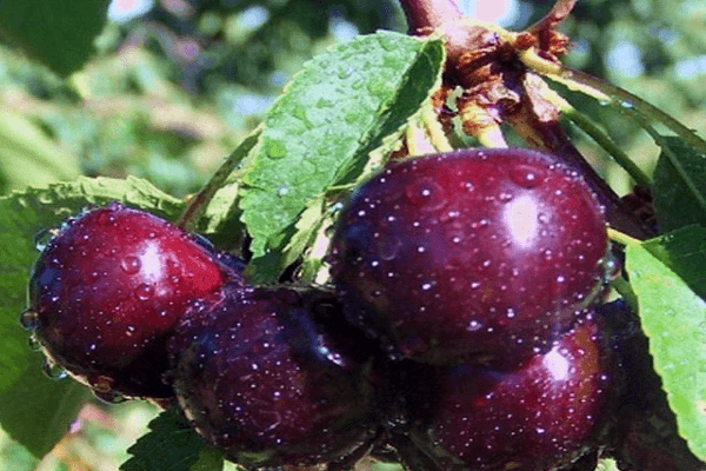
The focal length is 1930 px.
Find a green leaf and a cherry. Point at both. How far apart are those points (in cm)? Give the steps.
Green leaf: at (330, 131), depth ~ 18.4 cm
Cherry: at (470, 253), depth ~ 16.8 cm
Offset across the image ~ 1.7 cm
Depth offset = 18.4 - 16.8 = 1.6 cm
Straight-line distance = sqrt(offset across the image**2 + depth offset**2) = sqrt(1.7**2 + 1.6**2) = 2.3 cm
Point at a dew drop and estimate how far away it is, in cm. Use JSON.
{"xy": [426, 194], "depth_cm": 16.9}
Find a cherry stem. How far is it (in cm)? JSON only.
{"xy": [215, 184], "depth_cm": 19.9}
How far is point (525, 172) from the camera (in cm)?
17.2
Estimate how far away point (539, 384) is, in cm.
17.7
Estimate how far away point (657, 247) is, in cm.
18.5
